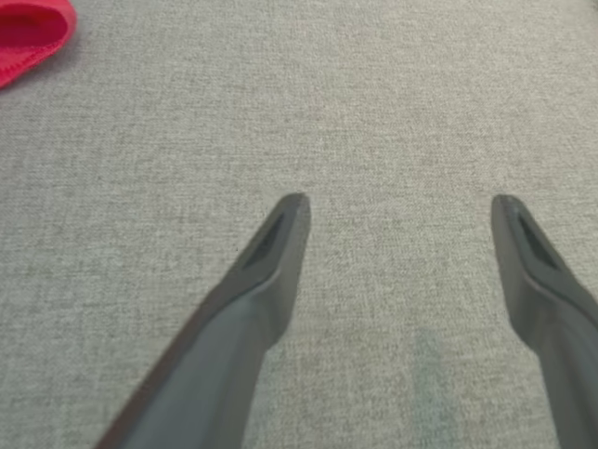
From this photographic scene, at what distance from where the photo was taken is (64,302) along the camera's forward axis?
0.474 feet

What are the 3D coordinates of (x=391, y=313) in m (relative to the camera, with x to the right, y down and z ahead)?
(0.029, 0.028, 0.143)

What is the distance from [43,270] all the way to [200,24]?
0.452 feet

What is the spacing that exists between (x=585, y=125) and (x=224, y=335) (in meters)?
0.201

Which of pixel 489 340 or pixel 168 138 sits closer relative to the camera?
pixel 489 340

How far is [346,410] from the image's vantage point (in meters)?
0.129

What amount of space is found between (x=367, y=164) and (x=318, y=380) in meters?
0.083

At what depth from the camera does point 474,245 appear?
0.156 meters

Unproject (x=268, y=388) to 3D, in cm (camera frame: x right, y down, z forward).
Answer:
(-0.8, 4.5, 13.2)

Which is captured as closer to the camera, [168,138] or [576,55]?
[168,138]

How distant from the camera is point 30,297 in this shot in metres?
0.146

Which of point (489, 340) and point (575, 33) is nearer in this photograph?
point (489, 340)

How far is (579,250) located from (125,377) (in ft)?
0.507

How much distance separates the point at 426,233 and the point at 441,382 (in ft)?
0.166

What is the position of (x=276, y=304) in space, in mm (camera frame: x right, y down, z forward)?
(-4, 14, 85)

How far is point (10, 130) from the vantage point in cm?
18.2

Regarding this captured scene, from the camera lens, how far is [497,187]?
0.171 m

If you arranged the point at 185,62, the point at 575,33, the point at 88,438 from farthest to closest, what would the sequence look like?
the point at 575,33 → the point at 185,62 → the point at 88,438

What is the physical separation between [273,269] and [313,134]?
111mm

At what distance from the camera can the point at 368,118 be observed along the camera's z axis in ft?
0.625

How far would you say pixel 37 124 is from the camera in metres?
0.184

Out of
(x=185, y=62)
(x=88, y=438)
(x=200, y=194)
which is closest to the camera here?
(x=88, y=438)

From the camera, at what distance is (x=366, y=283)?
0.485 feet
